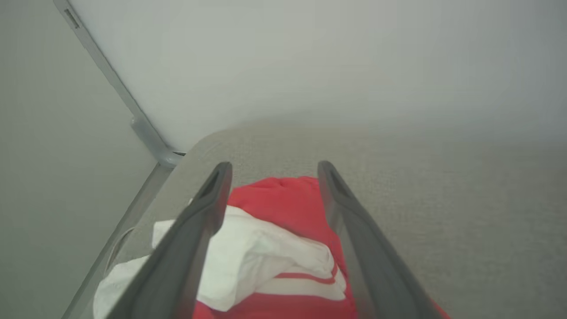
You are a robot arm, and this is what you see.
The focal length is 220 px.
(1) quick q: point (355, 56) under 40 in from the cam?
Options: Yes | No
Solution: Yes
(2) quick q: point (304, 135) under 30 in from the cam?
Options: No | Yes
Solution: Yes
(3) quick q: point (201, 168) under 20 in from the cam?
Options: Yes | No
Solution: Yes
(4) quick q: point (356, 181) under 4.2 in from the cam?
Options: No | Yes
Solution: No
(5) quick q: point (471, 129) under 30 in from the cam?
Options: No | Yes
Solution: Yes
